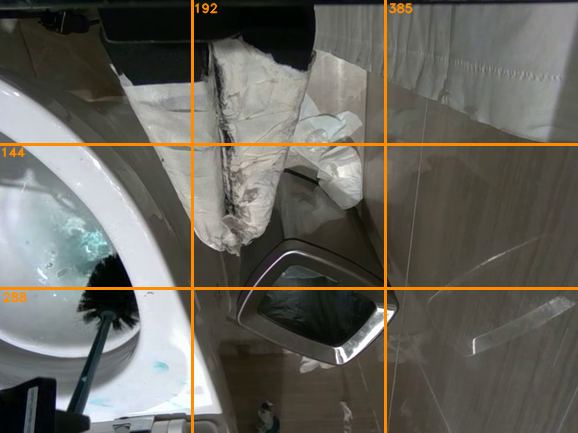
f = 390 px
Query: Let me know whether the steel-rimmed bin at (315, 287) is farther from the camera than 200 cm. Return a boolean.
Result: false
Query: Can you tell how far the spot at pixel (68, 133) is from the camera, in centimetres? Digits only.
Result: 34.7
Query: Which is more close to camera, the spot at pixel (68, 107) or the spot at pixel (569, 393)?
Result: spot at pixel (569, 393)
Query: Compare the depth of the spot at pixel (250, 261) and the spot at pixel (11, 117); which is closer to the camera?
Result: spot at pixel (11, 117)
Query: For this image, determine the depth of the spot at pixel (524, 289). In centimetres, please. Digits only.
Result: 34.9
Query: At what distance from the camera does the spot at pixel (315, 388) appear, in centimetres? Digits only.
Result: 102.0
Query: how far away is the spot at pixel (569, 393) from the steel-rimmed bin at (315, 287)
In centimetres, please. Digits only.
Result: 50.5
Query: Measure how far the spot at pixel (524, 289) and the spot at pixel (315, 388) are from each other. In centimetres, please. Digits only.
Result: 78.2
